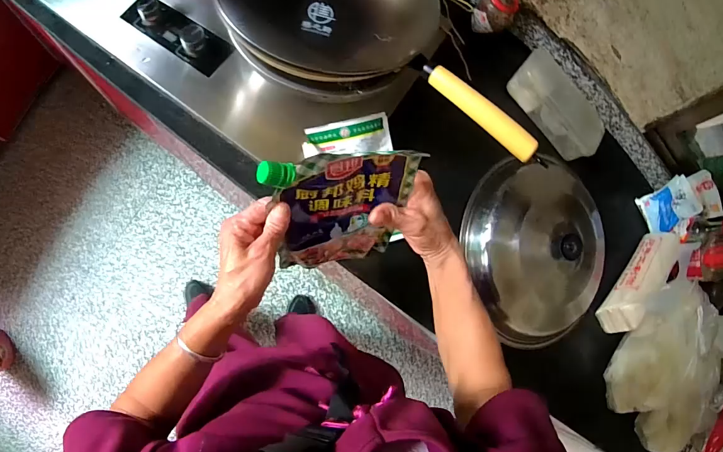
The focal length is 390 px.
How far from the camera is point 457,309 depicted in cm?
41.6

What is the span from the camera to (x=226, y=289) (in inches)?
13.13

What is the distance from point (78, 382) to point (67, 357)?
0.360 ft

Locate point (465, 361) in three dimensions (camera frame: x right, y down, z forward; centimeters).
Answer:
(12.2, 15.4, 41.0)

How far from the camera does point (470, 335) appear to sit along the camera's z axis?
411mm

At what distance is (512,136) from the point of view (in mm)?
418

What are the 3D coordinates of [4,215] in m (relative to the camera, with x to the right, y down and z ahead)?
(-1.386, -0.004, 1.026)

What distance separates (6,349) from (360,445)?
1525mm

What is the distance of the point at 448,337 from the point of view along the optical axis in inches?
16.76

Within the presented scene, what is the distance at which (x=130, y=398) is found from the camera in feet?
1.03

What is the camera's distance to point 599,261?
628mm

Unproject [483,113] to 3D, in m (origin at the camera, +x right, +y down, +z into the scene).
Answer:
(0.148, -0.129, 0.428)

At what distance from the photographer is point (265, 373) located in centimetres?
43.2

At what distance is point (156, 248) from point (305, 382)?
3.509 ft

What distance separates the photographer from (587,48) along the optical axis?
61.2cm
